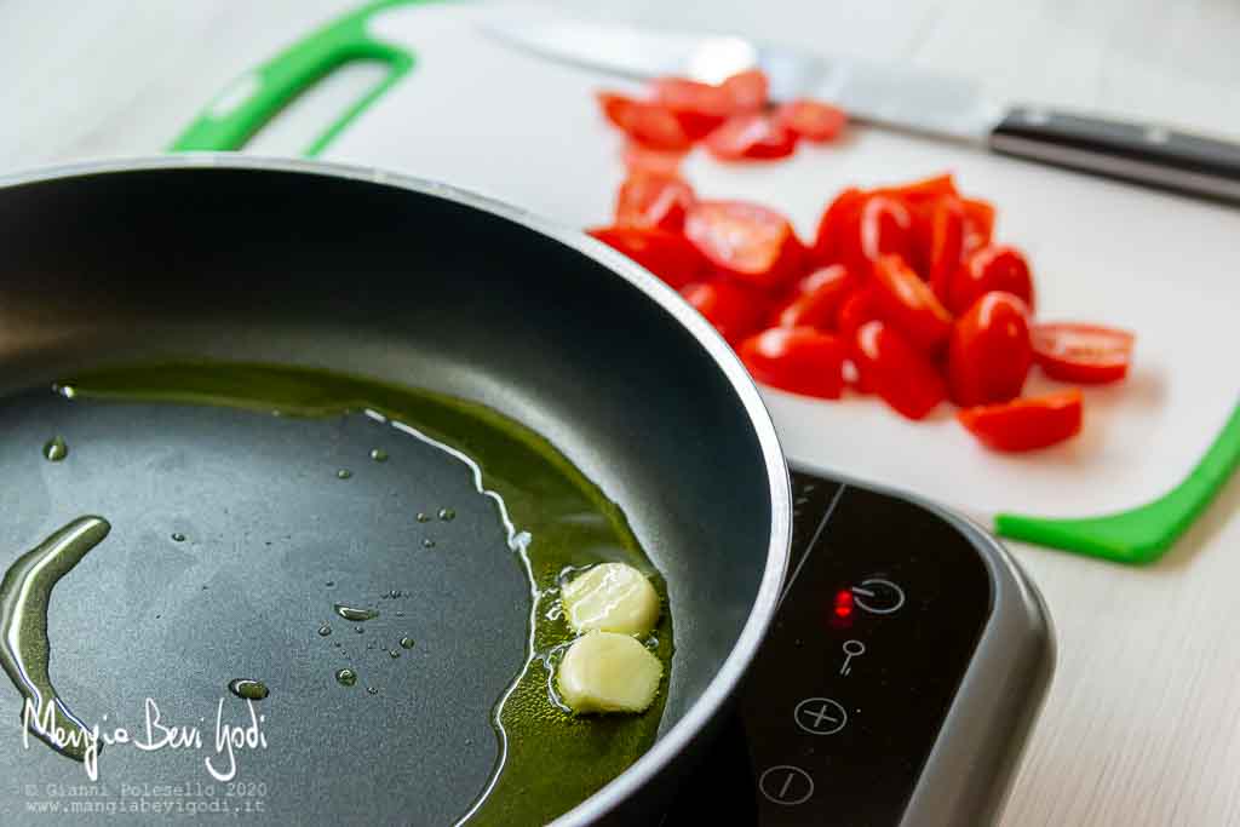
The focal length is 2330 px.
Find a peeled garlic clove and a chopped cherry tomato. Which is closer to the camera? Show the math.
Peeled garlic clove: pixel (608, 675), depth ≈ 50.9 cm
Chopped cherry tomato: pixel (1026, 421), depth ≈ 61.8 cm
Compare the depths: 50.9 < 61.8
Closer to the camera: peeled garlic clove
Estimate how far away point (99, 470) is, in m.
0.564
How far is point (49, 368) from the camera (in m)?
0.593
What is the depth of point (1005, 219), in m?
0.710
